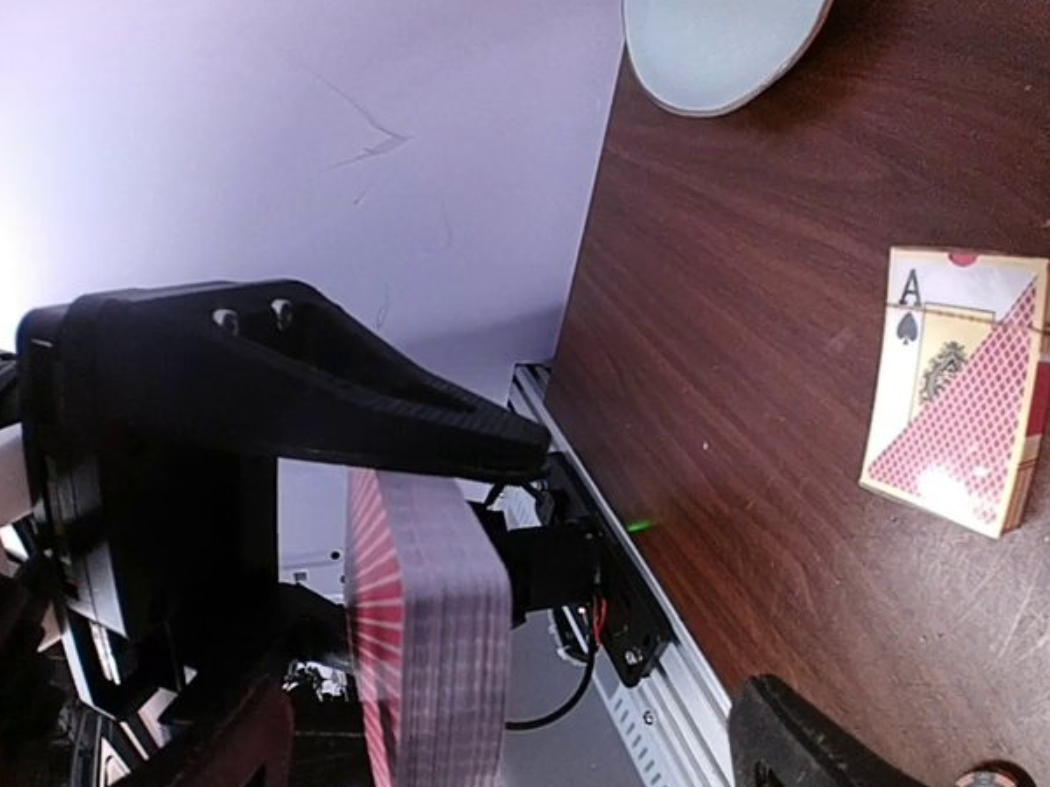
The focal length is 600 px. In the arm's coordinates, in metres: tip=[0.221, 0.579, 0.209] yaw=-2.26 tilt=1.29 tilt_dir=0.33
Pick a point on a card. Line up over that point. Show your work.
Card: pixel (965, 376)
Going straight down, the gripper lands at: (1008, 567)
Gap right in the image: about -0.006 m
Gap up in the image: about 0.067 m
Image right, in the arm's axes = (cos(yaw), sin(yaw)) = (cos(-2.26), sin(-2.26)) = (-0.636, -0.772)
Image up, in the arm's axes = (-sin(yaw), cos(yaw)) = (0.772, -0.636)
Move = gap right * image right + gap up * image up = -0.006 * (-0.636, -0.772) + 0.067 * (0.772, -0.636) = (0.056, -0.038) m
New position = tip + move = (0.221, 0.579) + (0.056, -0.038) = (0.277, 0.541) m
Length of the move = sqrt(0.056^2 + (-0.038)^2) = 0.068 m
Lined up before the move (within 0.02 m)? 0.068 >= 0.02, so no
